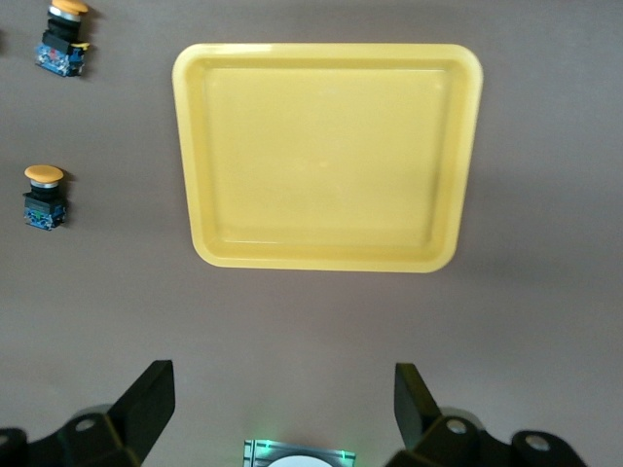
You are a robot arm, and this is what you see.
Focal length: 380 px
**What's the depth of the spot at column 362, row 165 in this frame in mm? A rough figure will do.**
Roughly 464 mm.

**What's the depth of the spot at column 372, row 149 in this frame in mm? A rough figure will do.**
Roughly 456 mm.

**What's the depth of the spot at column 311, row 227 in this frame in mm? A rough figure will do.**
Roughly 499 mm.

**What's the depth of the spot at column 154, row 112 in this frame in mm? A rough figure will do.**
Roughly 455 mm.

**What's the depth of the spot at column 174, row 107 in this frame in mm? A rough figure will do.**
Roughly 451 mm.

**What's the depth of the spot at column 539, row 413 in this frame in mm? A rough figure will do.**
Roughly 595 mm.

